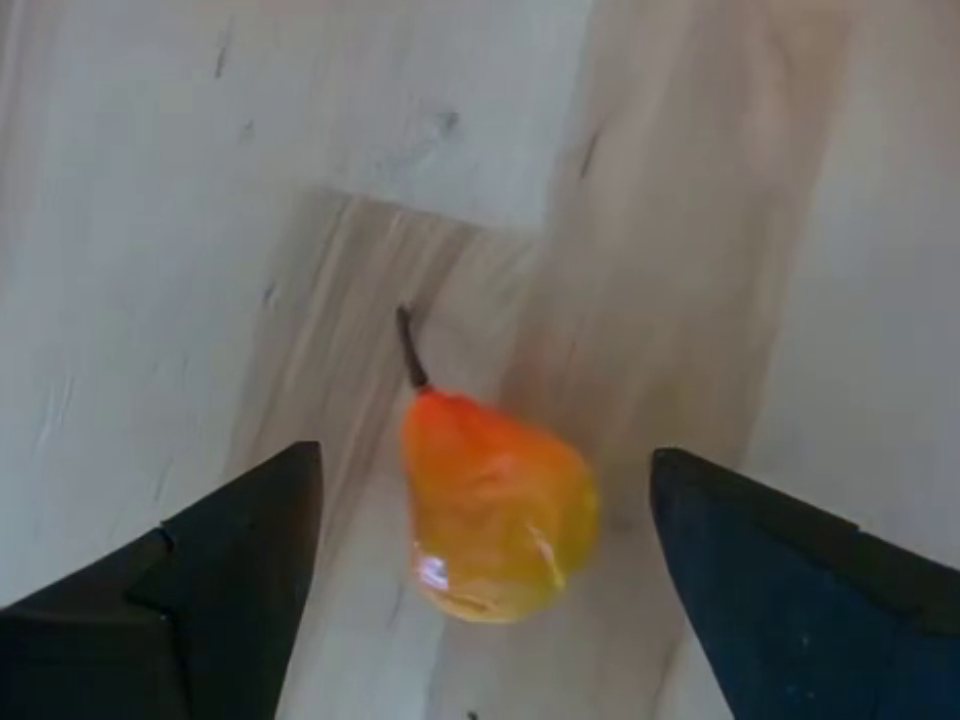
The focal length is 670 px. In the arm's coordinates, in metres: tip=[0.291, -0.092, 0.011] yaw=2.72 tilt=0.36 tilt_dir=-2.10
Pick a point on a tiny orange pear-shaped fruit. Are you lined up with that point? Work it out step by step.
Tiny orange pear-shaped fruit: pixel (497, 503)
Where the gripper would land: (489, 473)
Gap right in the image ~ -0.001 m
Gap up in the image ~ 0.000 m
Image right, in the arm's axes = (cos(yaw), sin(yaw)) = (cos(2.72), sin(2.72)) = (-0.912, 0.409)
Image up, in the arm's axes = (-sin(yaw), cos(yaw)) = (-0.409, -0.912)
Move = gap right * image right + gap up * image up = -0.001 * (-0.912, 0.409) + 0.000 * (-0.409, -0.912) = (0.001, 0.000) m
Goal = tip + move = (0.291, -0.092) + (0.001, 0.000) = (0.292, -0.092) m
Length of the move = sqrt(0.001**2 + 0.000**2) = 0.001 m
Lined up (within 0.02 m)? 0.001 < 0.02, so yes
